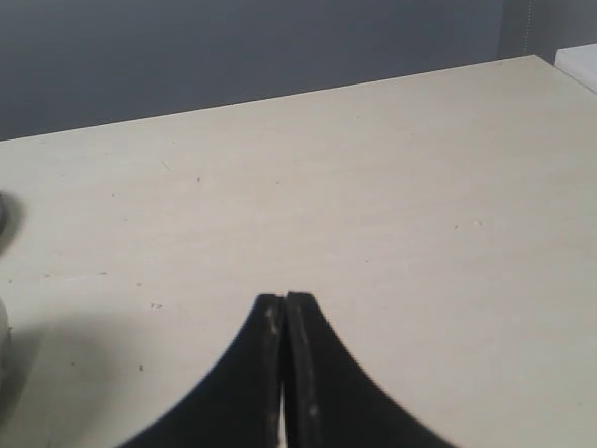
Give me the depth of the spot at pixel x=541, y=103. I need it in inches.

21.6 inches.

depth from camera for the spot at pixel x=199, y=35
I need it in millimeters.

802 millimeters.

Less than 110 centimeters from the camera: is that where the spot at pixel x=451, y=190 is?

Yes.

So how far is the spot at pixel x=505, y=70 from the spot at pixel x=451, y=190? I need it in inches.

10.7 inches.

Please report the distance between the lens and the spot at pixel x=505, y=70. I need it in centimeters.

62.6 centimeters.

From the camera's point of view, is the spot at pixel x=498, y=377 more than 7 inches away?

Yes.

